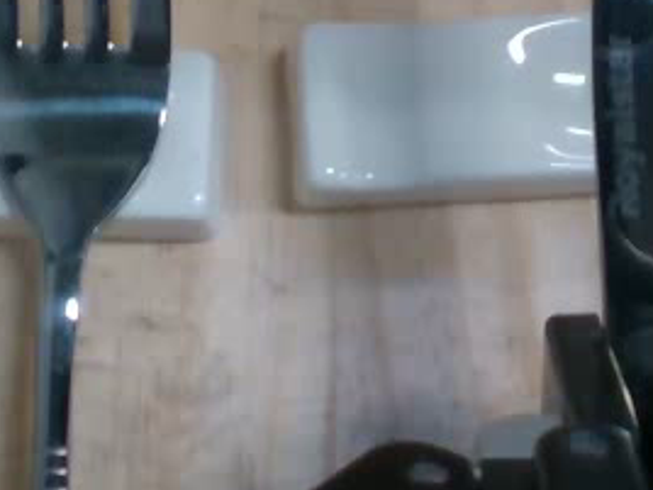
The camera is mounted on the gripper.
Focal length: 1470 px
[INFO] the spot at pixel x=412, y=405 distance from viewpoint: 266 mm
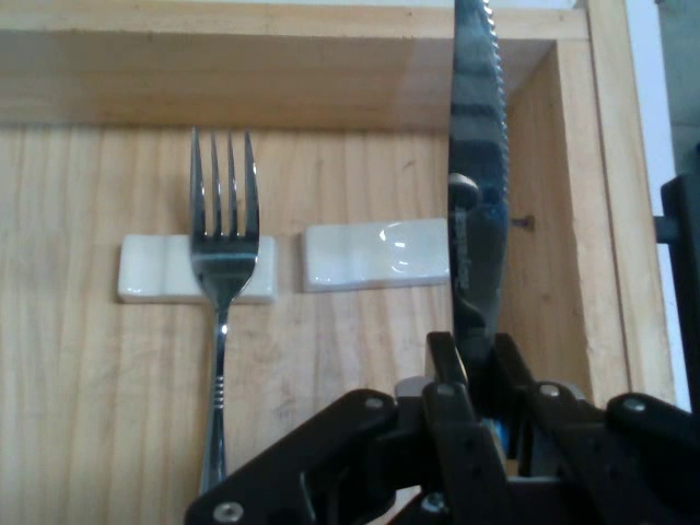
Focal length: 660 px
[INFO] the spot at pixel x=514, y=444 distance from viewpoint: 149 mm
